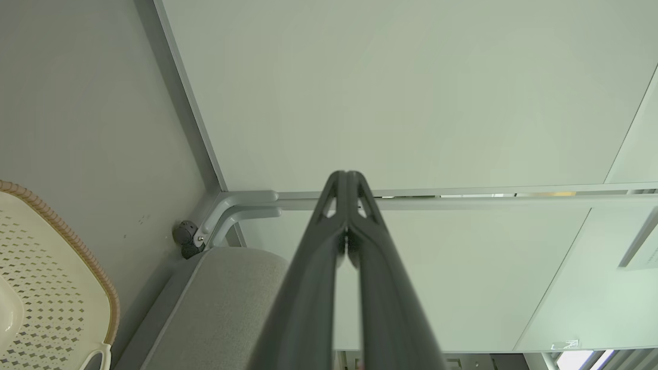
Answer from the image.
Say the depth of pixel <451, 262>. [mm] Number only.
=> 1066
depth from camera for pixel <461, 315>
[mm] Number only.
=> 1267
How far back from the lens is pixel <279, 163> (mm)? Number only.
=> 867
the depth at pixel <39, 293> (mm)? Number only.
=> 426
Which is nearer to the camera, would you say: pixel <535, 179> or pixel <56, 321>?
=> pixel <56, 321>
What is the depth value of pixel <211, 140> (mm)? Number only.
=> 837
